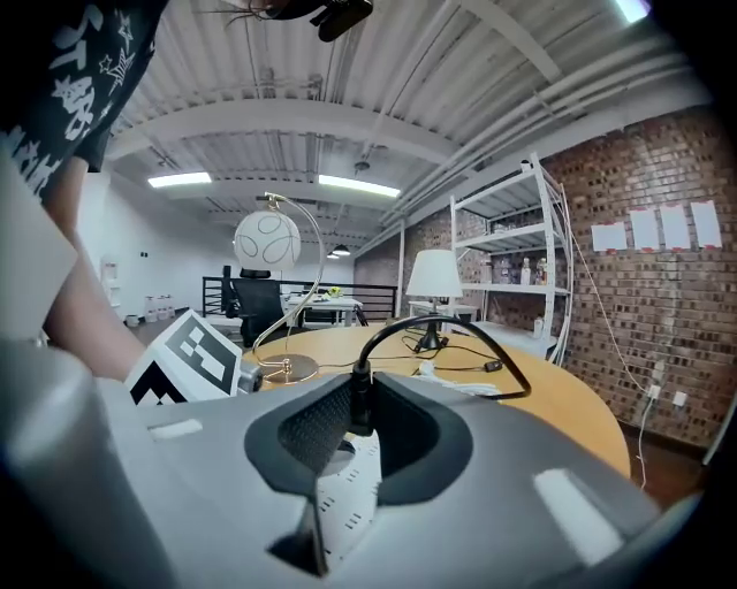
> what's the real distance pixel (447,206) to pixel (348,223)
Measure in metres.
Around 2.53 m.
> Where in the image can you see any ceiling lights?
(351,185)
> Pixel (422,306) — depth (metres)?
About 2.08 m from the camera.
